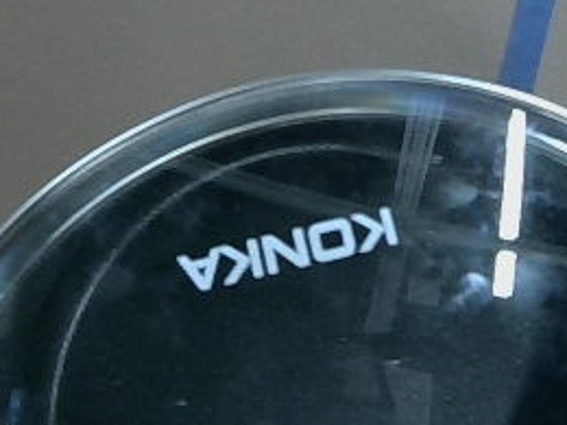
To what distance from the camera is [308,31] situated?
26.6 centimetres

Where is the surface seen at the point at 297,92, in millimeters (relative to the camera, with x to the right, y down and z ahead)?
(3, -23, 192)

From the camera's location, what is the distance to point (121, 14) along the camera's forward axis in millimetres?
265

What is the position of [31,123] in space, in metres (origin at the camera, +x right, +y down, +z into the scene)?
(-0.066, -0.024, 0.267)

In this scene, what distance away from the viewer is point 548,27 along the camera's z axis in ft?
0.875

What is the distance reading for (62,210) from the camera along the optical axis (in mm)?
194

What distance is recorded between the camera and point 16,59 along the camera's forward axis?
0.873 feet

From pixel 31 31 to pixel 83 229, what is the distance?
0.289 feet

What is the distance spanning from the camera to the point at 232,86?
270 millimetres

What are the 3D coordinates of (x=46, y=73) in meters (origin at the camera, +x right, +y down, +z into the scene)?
(-0.062, -0.037, 0.267)

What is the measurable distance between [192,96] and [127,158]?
0.078 meters

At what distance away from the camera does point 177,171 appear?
0.199 metres

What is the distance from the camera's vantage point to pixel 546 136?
7.70 inches

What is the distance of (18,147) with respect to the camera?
10.54 inches
